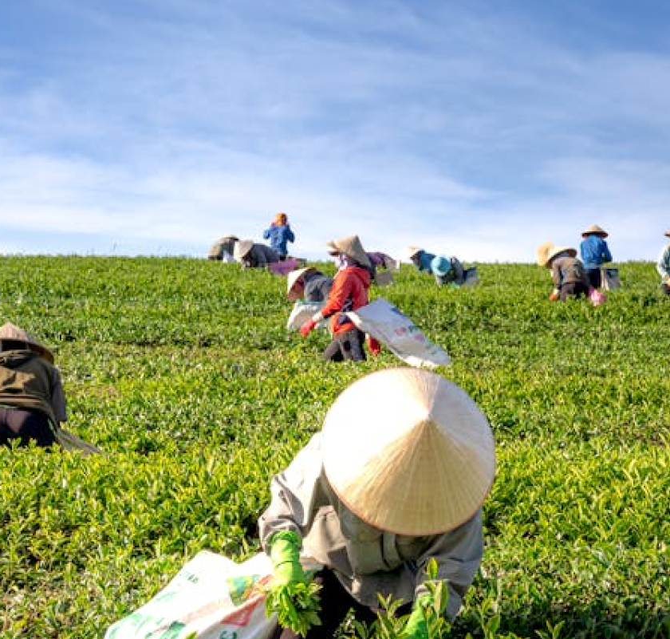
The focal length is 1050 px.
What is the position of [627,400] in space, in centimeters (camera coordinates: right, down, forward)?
(327, 91, 1177)

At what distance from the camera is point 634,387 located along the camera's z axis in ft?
40.2

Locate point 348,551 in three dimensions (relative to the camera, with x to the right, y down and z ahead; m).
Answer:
(0.05, 0.91, 4.15)

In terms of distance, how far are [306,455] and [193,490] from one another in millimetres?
2821

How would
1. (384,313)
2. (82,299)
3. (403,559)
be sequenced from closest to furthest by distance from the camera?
(403,559) → (384,313) → (82,299)

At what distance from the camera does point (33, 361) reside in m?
7.91

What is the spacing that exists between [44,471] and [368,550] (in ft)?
12.3

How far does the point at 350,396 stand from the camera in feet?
12.2

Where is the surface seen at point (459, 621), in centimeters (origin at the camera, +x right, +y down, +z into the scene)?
(55, 133, 466)

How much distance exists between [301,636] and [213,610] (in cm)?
37

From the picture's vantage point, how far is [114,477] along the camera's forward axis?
7272 millimetres

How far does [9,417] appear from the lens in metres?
7.94

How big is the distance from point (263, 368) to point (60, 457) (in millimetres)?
6329

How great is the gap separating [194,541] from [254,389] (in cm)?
565

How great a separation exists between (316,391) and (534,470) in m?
4.19

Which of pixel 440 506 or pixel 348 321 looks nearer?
pixel 440 506

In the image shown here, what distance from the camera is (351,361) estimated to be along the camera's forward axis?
14220 mm

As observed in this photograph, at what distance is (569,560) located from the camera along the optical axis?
5603mm

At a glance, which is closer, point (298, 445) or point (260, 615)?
point (260, 615)

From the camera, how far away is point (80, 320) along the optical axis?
18.1 m

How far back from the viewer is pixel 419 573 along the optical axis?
416 cm

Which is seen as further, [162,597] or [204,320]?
[204,320]

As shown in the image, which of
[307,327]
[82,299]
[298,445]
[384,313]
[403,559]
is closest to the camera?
[403,559]
